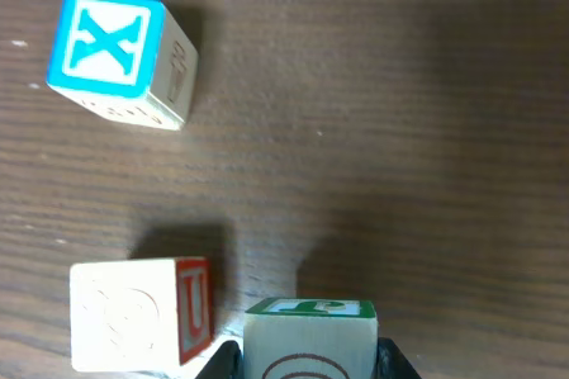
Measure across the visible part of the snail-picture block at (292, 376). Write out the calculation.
Actual span ≈ 2.8 cm
Opposite edges: (245, 375), (374, 378)
Span in pixels = sqrt((374 - 245)^2 + (378 - 375)^2) = 129 px
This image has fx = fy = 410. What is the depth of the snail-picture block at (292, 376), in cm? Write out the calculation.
Depth = focal length * actual span / span in pixels = 410 * 2.8 / 129 = 8.9 cm
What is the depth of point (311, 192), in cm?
13.8
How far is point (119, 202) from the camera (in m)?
0.144
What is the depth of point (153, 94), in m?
0.117
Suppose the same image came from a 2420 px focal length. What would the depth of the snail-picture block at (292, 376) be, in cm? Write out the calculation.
Depth = focal length * actual span / span in pixels = 2420 * 2.8 / 129 = 52.5 cm
